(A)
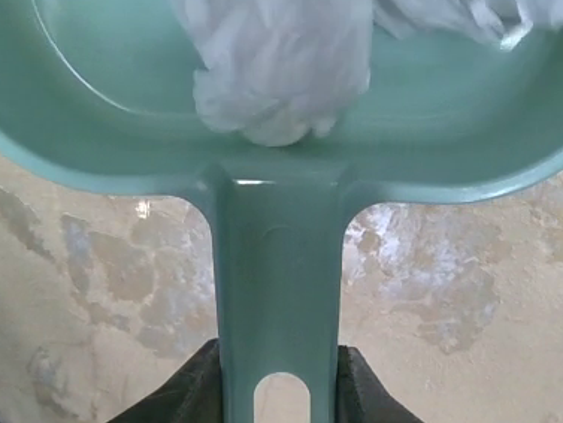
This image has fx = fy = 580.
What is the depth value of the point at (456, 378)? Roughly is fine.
21 centimeters
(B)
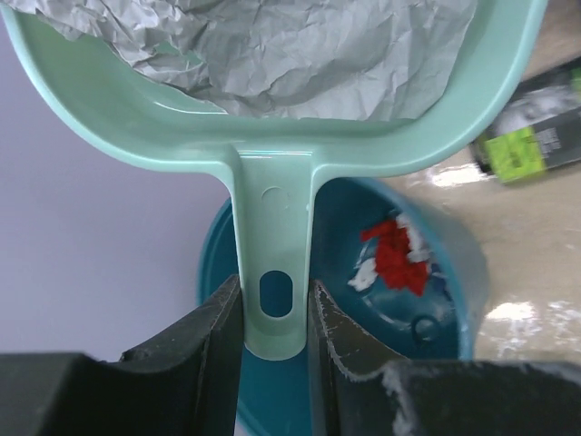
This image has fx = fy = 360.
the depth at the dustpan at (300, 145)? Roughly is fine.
12 centimeters
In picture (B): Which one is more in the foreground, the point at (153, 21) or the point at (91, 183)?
the point at (153, 21)
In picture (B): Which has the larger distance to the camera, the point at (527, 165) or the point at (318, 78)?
the point at (527, 165)
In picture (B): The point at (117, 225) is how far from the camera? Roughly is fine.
32 centimeters
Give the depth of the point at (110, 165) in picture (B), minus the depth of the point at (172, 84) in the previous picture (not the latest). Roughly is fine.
18 centimeters
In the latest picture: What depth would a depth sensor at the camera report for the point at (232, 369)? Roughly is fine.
10 centimeters
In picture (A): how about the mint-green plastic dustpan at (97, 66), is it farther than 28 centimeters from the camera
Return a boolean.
false
